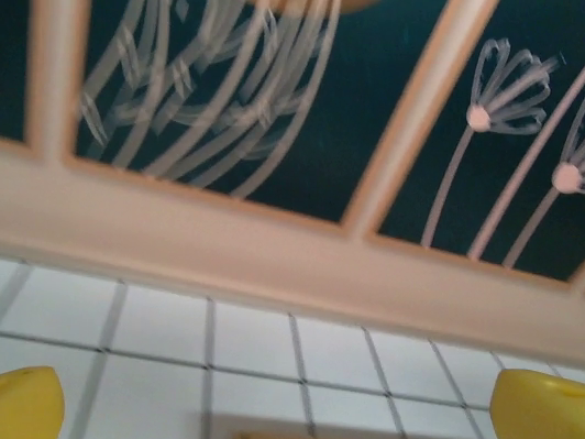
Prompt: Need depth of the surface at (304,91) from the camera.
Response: about 436 mm

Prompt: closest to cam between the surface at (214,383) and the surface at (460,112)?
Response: the surface at (214,383)

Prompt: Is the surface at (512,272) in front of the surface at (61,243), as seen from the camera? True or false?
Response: false

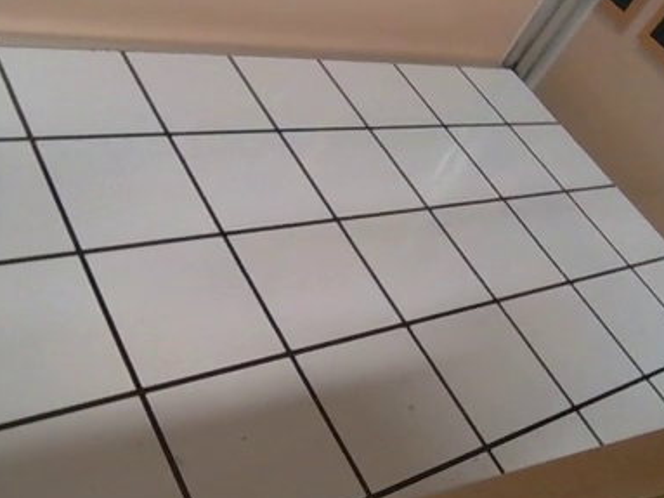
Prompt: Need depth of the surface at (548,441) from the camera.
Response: about 465 mm

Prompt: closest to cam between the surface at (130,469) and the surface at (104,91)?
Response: the surface at (130,469)

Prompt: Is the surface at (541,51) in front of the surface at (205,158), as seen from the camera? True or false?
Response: false

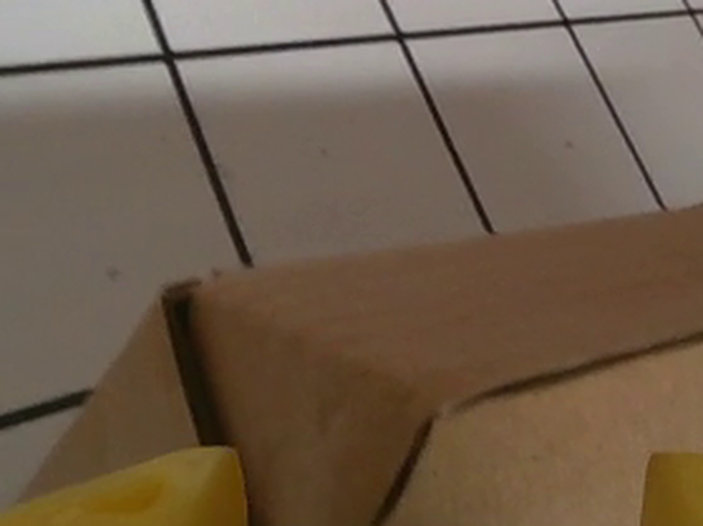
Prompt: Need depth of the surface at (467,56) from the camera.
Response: about 401 mm

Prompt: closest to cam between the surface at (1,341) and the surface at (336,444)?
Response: the surface at (336,444)

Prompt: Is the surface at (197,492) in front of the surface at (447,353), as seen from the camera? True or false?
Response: true

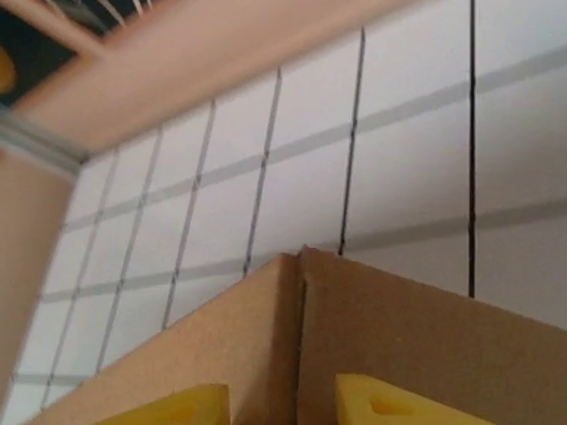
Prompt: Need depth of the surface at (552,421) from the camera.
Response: about 118 mm

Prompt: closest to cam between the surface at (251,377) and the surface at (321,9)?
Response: the surface at (251,377)

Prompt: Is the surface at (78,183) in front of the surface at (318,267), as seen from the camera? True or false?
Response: false

